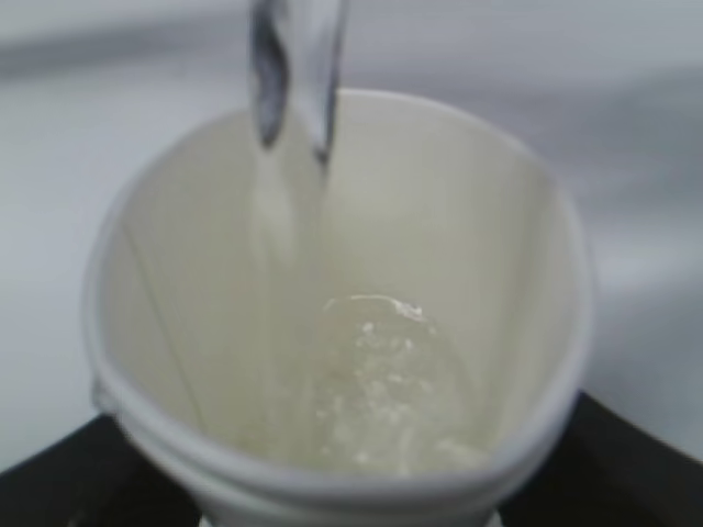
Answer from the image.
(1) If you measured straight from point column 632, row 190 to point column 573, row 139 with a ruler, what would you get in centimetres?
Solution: 5
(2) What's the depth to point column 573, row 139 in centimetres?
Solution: 28
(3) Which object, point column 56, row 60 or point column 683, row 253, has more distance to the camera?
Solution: point column 56, row 60
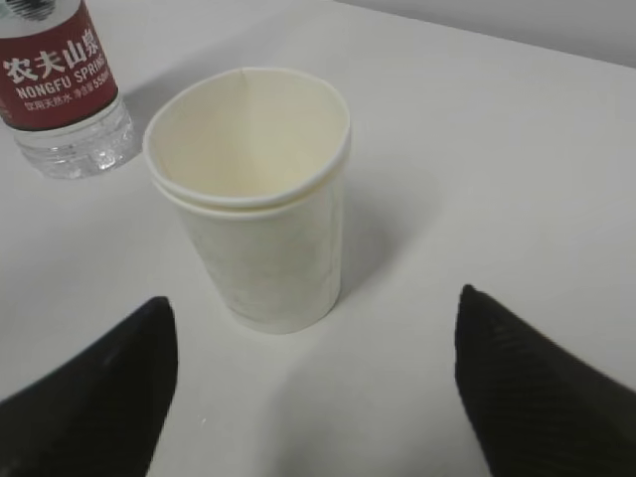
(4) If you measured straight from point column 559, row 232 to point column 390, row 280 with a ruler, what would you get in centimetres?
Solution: 9
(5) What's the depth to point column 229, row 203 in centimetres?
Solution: 13
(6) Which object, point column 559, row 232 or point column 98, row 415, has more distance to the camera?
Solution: point column 559, row 232
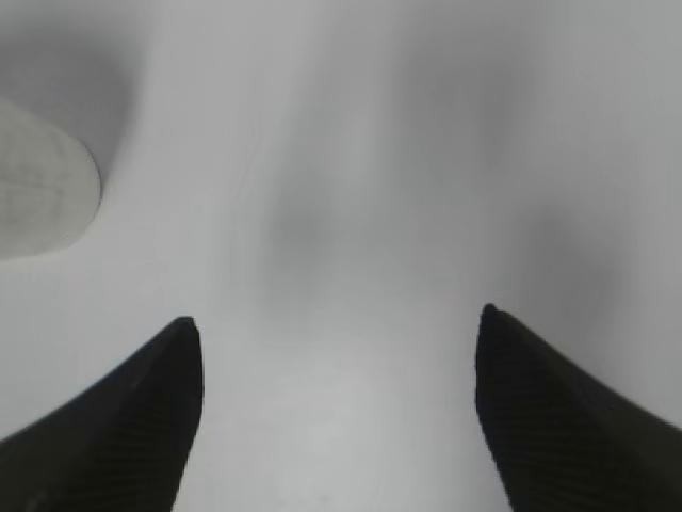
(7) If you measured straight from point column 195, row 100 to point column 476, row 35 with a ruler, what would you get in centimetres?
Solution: 11
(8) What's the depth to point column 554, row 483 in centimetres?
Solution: 8
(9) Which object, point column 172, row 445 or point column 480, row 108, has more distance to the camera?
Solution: point column 480, row 108
